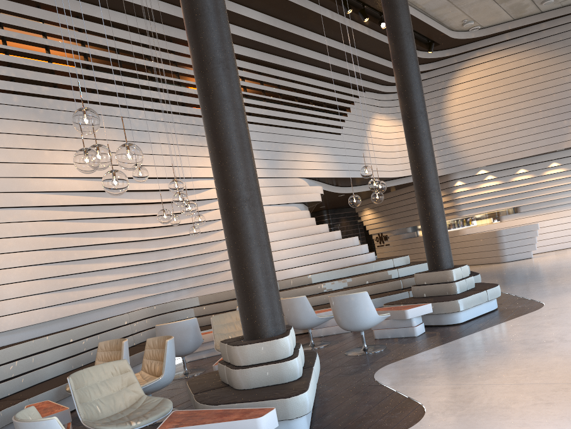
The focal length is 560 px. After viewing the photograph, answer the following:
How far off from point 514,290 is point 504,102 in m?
7.35

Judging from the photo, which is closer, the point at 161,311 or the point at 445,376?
the point at 445,376

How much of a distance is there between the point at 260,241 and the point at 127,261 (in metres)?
4.42

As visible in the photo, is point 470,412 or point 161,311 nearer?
point 470,412

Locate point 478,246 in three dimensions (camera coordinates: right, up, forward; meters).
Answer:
(5.58, -0.92, 16.13)

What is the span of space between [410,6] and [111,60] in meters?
6.99

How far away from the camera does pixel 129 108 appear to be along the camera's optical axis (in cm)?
852

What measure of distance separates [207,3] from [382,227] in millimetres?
15853

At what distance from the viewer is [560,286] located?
913cm

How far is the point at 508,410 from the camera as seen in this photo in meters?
3.80

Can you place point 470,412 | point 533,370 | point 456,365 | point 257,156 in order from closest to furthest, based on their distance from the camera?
point 470,412 → point 533,370 → point 456,365 → point 257,156

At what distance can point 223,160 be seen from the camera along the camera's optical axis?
185 inches

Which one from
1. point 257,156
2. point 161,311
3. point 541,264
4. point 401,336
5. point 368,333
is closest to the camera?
point 401,336

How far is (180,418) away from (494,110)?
13.9 m

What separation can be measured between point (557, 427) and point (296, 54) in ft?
32.8

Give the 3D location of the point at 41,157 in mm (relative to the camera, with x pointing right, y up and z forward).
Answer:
(-3099, 724, 7174)

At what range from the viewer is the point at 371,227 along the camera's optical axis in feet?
66.3

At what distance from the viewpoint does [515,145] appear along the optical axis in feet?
50.1

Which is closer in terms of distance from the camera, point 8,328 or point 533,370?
point 533,370

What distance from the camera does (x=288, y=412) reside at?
3.91m

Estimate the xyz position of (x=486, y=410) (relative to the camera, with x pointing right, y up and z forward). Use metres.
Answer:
(1.45, -1.40, 3.88)

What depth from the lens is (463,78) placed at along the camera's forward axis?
15.7 m

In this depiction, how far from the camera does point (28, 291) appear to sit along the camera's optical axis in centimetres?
669
